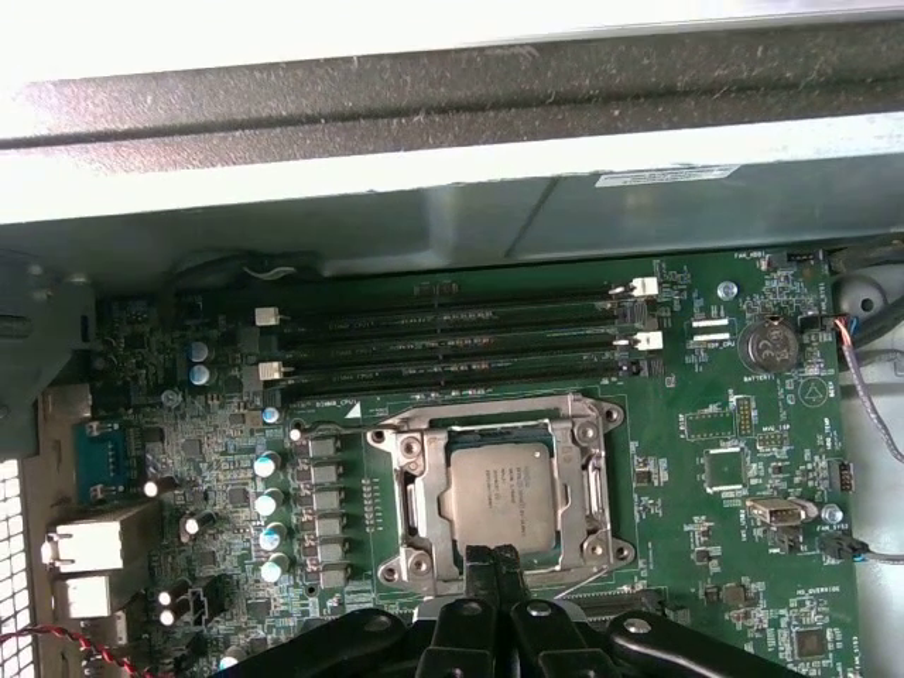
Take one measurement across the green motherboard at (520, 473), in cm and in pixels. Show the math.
Physical size ≈ 30.4 cm
Edge pixels: (80, 491), (845, 461)
Apparent size = √((845 − 80)² + (491 − 461)²) = 766 px
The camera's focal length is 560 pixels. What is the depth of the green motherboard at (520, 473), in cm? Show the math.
Depth = focal length × physical size ÷ apparent size = 560 × 30.4 ÷ 766 = 22.2 cm
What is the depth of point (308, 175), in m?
0.077
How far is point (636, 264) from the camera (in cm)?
22.6
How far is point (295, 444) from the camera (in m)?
0.224
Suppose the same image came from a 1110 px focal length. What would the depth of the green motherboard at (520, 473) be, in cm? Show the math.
Depth = focal length × physical size ÷ apparent size = 1110 × 30.4 ÷ 766 = 44.1 cm
